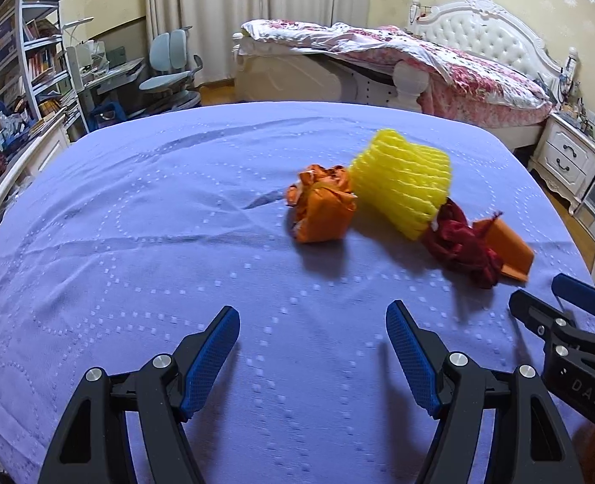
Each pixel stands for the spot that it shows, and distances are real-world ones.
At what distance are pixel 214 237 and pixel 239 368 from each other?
88 millimetres

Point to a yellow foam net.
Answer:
(402,182)

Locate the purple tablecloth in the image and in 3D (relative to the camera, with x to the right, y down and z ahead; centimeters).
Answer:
(139, 254), at (-11.1, 0.9, 15.9)

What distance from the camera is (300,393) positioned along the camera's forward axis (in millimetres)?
105

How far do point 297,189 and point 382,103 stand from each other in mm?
661

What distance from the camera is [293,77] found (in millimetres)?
1034

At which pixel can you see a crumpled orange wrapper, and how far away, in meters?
[321, 212], 0.141 meters

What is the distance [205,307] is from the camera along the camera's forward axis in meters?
0.135

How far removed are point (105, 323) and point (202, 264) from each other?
7.7cm

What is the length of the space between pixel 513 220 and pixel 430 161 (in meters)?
0.116

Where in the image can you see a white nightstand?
(567,161)

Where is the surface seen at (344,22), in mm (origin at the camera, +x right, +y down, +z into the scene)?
(504, -2550, 2176)

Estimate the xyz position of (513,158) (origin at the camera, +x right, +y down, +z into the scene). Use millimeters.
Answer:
(297, -117, 253)

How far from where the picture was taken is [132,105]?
191.8 centimetres

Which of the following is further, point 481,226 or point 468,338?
point 481,226

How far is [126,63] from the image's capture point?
57.95 inches

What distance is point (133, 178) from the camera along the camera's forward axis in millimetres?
222

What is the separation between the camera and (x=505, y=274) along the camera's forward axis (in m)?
0.134

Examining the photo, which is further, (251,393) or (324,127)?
(324,127)

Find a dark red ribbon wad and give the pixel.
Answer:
(465,246)

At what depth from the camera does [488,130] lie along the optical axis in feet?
2.688

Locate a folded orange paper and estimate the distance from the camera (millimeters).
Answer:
(512, 250), 132 millimeters

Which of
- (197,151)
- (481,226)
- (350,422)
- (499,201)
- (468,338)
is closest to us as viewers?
(350,422)
